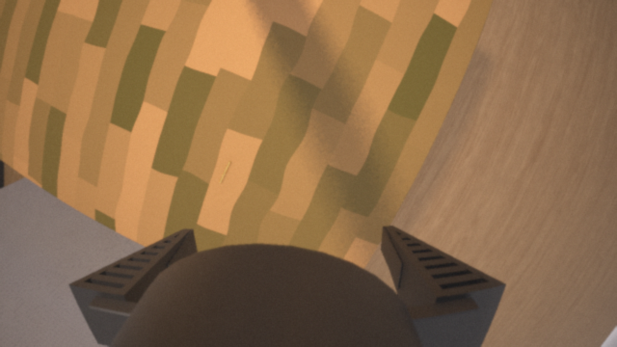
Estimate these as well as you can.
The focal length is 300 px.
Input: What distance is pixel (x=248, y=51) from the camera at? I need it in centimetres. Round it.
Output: 36 centimetres
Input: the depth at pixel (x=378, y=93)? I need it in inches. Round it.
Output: 15 inches
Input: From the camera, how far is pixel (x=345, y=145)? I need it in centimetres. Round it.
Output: 40 centimetres
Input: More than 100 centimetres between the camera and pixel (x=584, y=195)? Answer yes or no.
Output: yes
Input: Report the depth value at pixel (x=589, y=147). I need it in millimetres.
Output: 1295 millimetres
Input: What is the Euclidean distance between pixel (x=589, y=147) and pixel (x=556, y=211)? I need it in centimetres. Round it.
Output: 46 centimetres
